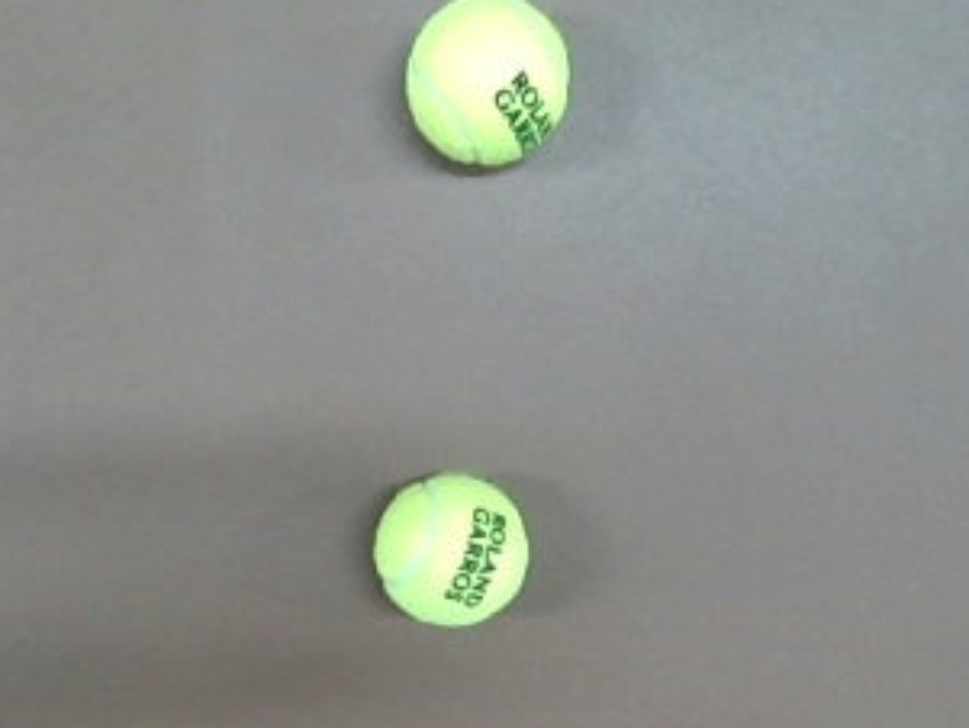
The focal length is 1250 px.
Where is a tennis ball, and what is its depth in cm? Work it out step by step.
Pixel: (487, 78)
Opposite edges: (407, 78), (568, 78)
Size in pixels = 568 - 407 = 161 px
True size ~ 6.6 cm
Depth = focal length * true size / size in pixels = 1250 * 6.6 / 161 = 51.2 cm
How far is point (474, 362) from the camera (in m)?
0.58
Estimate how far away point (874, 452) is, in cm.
58.4
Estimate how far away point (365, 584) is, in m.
0.60
